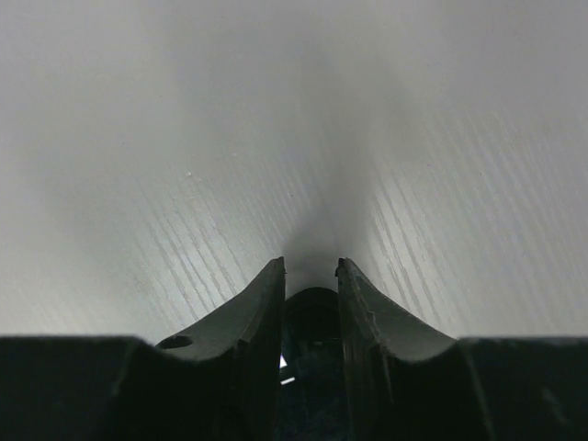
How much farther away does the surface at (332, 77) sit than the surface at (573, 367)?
roughly 11.3 centimeters

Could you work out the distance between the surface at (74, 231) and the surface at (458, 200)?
roughly 15.1 centimeters

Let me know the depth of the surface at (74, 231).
roughly 16.2 centimeters

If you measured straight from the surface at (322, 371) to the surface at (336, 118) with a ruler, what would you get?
roughly 9.7 centimeters

